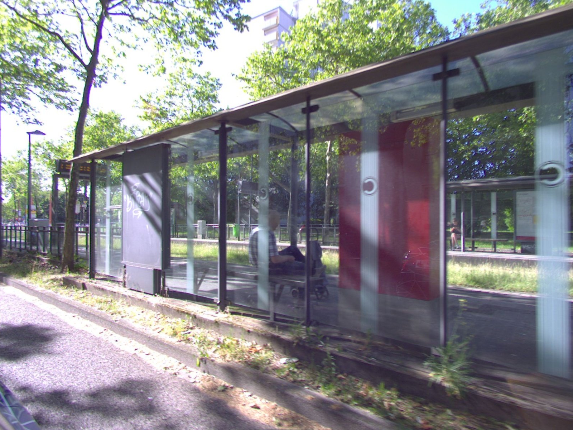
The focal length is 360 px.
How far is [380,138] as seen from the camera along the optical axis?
3.15m

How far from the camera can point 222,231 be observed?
14.3ft

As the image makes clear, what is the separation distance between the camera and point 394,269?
935 centimetres

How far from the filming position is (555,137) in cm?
229

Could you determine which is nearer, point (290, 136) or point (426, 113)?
point (426, 113)

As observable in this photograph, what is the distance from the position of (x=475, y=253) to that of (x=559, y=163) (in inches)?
450

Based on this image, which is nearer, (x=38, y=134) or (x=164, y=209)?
(x=164, y=209)

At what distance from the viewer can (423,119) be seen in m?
3.00

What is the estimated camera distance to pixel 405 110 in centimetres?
310

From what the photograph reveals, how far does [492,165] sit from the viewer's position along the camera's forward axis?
39.9 m

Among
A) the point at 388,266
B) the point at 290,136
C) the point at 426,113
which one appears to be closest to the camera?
the point at 426,113

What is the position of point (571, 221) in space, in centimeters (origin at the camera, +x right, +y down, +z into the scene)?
(178, 4, 226)

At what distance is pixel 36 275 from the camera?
844 centimetres

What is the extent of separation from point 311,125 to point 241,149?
3.12 metres

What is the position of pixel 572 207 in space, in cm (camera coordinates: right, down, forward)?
(180, -5, 227)

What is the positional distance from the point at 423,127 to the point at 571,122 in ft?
3.25

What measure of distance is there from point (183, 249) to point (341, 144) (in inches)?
100

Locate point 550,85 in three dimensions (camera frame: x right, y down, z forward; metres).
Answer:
(1.73, -0.83, 2.36)

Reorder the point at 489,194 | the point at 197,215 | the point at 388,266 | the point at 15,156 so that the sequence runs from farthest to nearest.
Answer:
the point at 15,156 > the point at 489,194 > the point at 388,266 > the point at 197,215

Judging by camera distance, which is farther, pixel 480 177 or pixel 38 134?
pixel 480 177

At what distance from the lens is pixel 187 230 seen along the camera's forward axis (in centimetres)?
490

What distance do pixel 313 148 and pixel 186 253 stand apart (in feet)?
8.10

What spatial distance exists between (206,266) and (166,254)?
3.29 metres
